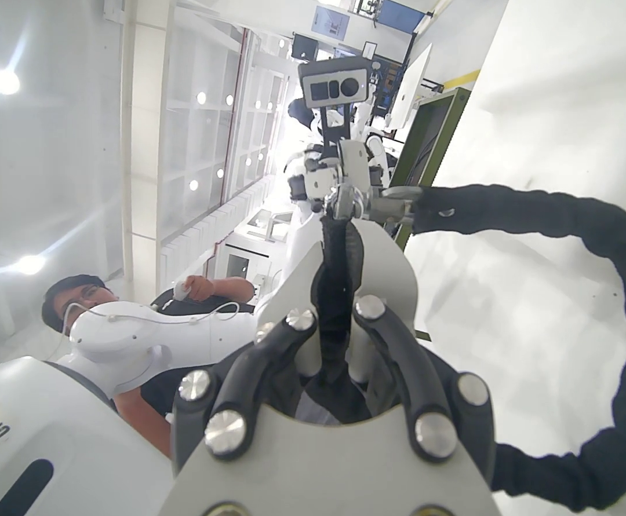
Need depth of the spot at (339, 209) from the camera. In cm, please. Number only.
11.6

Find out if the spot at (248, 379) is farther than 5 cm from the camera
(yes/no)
yes

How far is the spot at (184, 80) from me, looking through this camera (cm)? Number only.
417.8

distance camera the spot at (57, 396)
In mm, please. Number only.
311

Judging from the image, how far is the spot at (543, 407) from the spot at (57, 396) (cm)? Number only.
47.6

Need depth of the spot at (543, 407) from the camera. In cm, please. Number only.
19.7

